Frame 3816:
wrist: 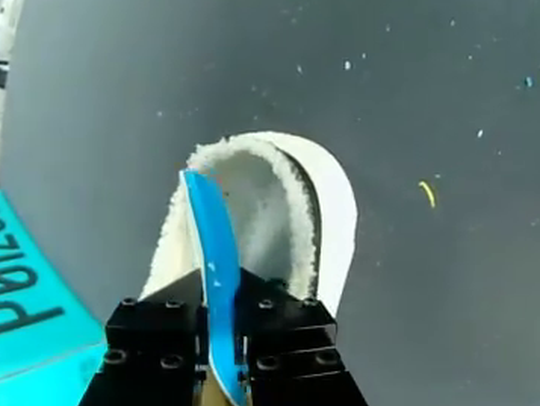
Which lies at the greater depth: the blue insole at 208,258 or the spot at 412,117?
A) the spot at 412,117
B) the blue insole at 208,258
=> A)
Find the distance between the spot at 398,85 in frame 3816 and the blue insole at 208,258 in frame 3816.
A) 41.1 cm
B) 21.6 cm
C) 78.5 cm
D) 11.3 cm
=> D)
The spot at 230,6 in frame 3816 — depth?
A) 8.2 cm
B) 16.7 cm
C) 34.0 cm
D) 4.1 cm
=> B)
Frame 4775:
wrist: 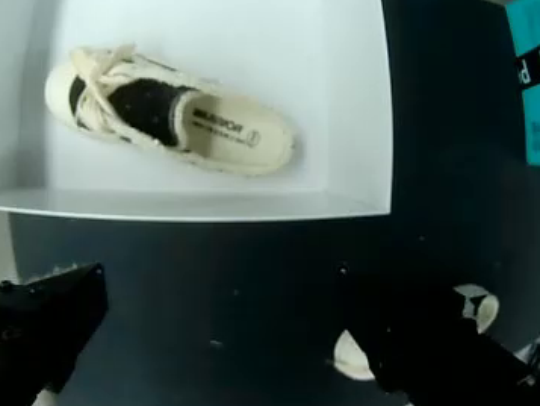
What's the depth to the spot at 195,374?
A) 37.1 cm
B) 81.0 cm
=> A)
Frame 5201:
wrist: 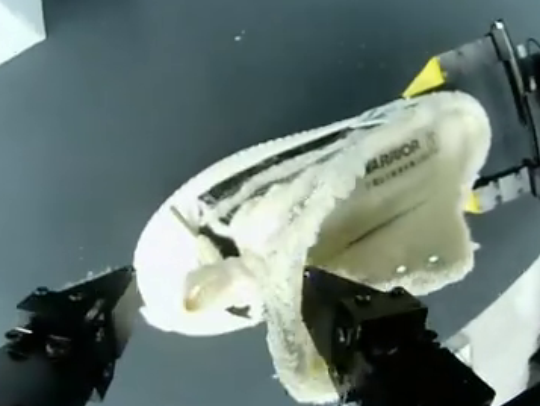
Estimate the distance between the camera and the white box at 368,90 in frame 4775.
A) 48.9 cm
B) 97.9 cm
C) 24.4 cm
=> C)
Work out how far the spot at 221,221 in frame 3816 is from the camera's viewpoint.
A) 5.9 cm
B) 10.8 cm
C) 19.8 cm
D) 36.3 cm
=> B)
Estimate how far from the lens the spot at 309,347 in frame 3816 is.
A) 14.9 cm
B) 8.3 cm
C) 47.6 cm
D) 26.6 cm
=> B)
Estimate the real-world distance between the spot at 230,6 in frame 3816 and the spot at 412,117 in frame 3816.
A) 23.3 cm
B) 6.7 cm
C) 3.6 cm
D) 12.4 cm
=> D)
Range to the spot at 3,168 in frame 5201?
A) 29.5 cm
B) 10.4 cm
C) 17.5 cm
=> C)
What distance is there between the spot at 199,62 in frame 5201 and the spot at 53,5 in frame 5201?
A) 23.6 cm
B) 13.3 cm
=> B)
